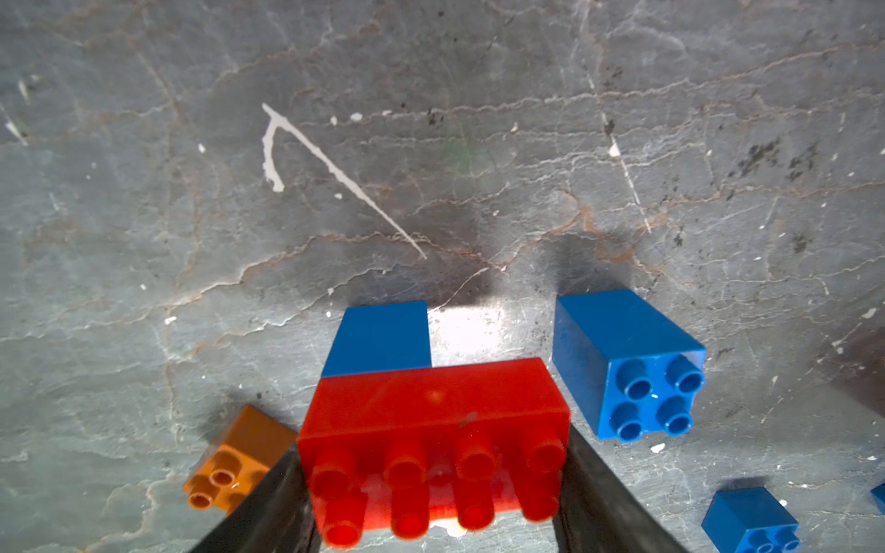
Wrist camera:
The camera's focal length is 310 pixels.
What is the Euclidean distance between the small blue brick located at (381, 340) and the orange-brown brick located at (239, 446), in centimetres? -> Somewhere around 7.7 centimetres.
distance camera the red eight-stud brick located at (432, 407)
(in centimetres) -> About 7.3 centimetres from the camera.
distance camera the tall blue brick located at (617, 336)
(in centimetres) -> Approximately 10.2 centimetres.
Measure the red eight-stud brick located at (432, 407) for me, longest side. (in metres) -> 0.061 metres, roughly.
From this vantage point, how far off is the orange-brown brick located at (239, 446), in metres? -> 0.123 metres.
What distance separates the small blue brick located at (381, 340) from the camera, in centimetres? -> Estimated at 10.2 centimetres.
